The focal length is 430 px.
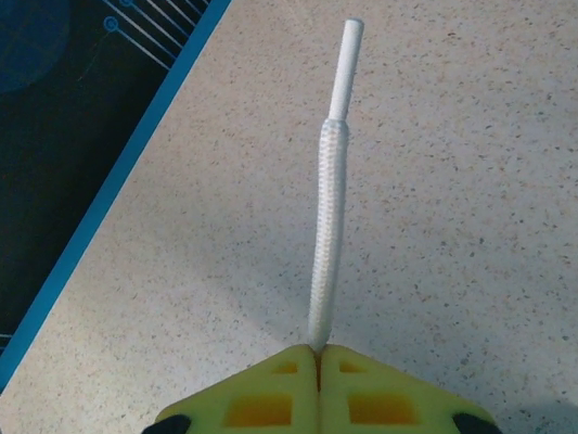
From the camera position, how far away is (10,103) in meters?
0.50

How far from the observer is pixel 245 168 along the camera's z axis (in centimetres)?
44.9

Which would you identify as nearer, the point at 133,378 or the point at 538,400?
the point at 538,400

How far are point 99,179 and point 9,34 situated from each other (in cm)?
20.3

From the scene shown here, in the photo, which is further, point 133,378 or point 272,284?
point 133,378

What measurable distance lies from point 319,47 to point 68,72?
1.019 ft

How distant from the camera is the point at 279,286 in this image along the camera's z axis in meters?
0.38

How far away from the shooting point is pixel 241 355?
375 mm

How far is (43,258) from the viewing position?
0.60 m

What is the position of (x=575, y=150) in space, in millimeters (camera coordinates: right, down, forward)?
(198, -46, 279)

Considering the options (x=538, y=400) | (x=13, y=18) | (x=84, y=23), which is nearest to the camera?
(x=538, y=400)

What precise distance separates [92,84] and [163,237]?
0.758 ft

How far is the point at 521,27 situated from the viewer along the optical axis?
329 millimetres

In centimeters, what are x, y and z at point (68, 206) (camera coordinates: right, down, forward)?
(-29.9, -1.4, 59.3)

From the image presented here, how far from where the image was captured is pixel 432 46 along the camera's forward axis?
0.37 m

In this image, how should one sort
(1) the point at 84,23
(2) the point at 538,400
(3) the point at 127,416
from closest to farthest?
1. (2) the point at 538,400
2. (3) the point at 127,416
3. (1) the point at 84,23

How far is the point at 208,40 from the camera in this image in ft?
1.86

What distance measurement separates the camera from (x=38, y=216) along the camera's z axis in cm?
56.9

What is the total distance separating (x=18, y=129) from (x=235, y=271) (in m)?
0.33

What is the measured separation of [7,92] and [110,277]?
0.24 meters

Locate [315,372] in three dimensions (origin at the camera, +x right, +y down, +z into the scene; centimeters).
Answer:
(0.5, 2.8, 7.8)

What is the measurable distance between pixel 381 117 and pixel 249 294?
199 millimetres
